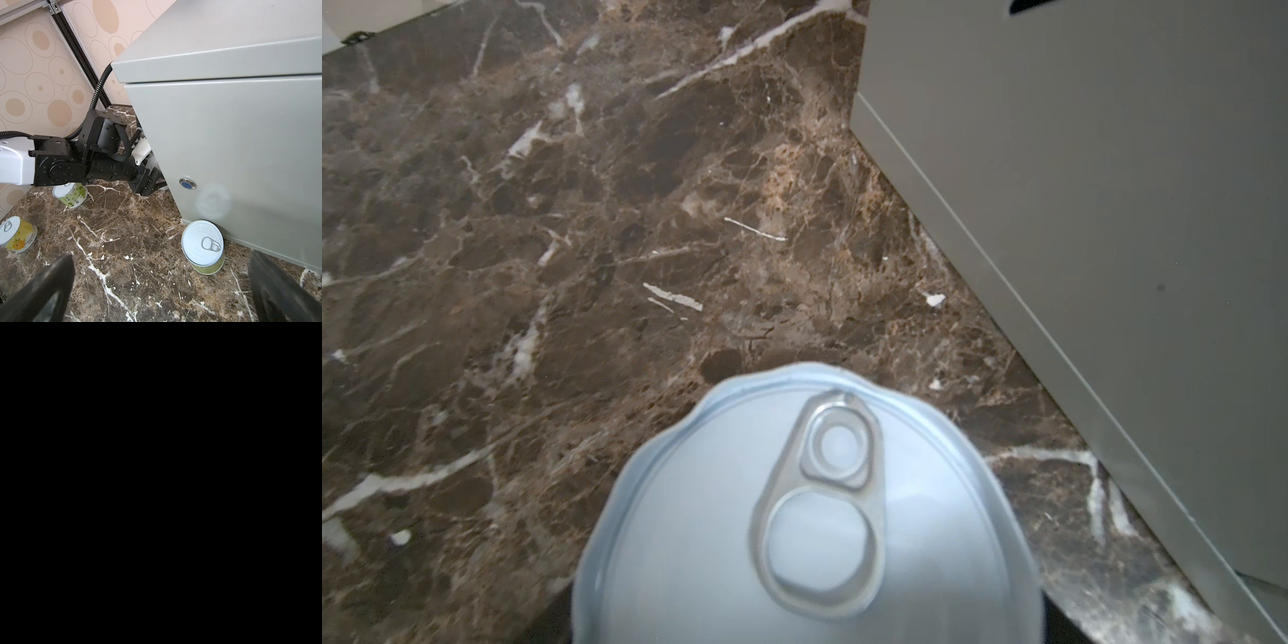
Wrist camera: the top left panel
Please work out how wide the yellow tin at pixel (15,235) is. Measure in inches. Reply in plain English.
Measured across, the yellow tin at pixel (15,235) comes to 3.7 inches.
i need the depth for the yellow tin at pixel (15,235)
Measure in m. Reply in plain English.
Seen from the camera, the yellow tin at pixel (15,235) lies at a depth of 0.474 meters.
